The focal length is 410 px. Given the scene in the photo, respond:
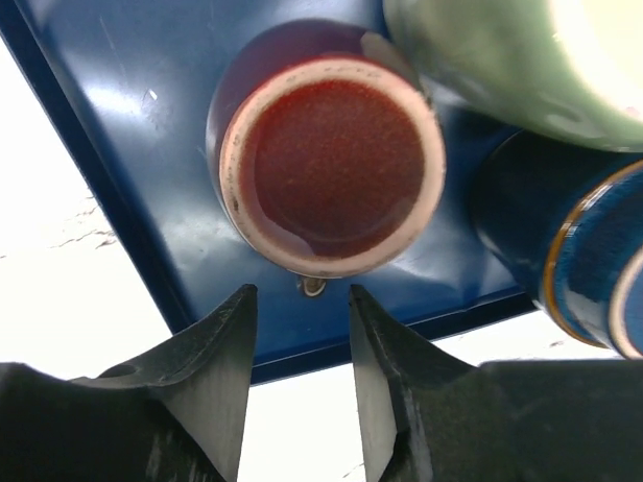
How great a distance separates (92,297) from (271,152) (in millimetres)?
143

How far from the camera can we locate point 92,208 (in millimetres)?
167

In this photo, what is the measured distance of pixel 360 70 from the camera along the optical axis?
0.079 metres

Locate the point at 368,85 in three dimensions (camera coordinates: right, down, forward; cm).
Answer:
(0.9, -3.1, 8.1)

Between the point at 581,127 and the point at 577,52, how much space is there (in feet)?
0.058

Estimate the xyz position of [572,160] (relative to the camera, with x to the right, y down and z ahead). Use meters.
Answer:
(0.073, -0.024, 0.119)

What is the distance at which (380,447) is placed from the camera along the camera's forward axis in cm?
7.3

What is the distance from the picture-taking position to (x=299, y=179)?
91 mm

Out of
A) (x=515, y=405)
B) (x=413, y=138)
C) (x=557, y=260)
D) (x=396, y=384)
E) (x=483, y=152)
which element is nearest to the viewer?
(x=515, y=405)

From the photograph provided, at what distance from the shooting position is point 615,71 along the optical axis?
0.069 metres

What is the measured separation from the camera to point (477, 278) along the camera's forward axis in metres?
0.185

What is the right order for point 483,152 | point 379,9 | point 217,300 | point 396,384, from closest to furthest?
point 396,384 → point 379,9 → point 483,152 → point 217,300

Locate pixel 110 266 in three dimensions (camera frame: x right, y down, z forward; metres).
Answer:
(-0.093, 0.011, 0.179)

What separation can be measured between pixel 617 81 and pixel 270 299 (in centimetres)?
14.8

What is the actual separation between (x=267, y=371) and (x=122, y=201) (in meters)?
0.100

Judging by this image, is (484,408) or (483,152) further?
(483,152)

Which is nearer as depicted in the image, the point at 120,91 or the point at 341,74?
the point at 341,74

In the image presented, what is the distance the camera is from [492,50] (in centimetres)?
7.9

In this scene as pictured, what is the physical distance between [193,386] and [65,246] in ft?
0.445

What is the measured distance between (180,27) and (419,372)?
13.5cm

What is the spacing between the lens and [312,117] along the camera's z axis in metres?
0.084

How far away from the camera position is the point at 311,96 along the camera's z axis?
8.2cm
